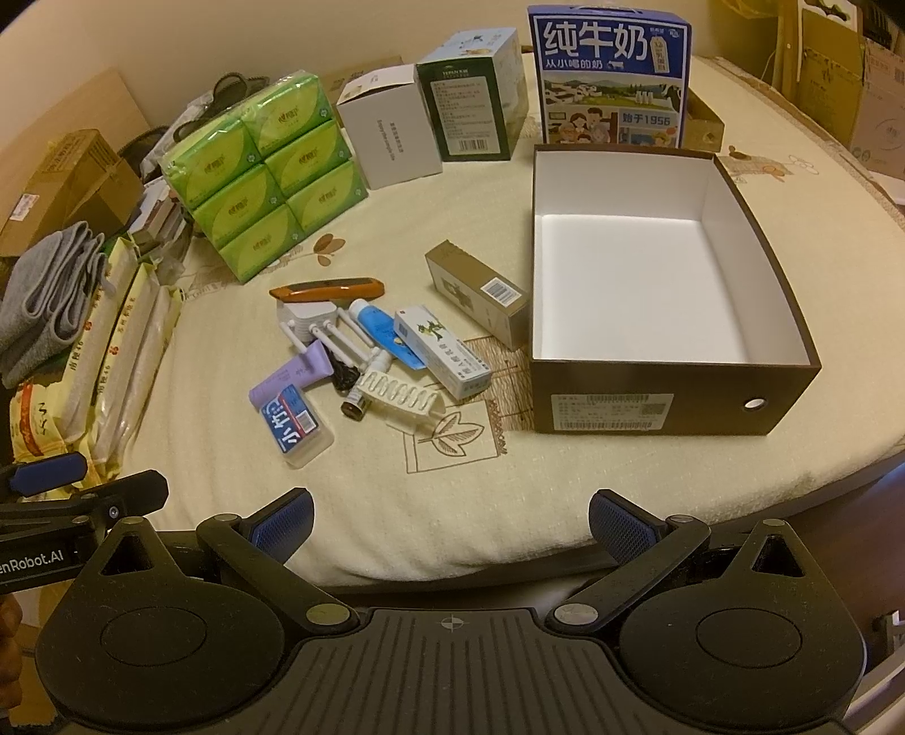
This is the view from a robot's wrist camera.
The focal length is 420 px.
Query: Of the two upright gridlines in a rule-of-thirds overlay, which one, left or right, is closer to the purple tube?
Result: left
Query: To set a cup down right next to the purple tube, which side of the image should it go on, left or right?
Result: left
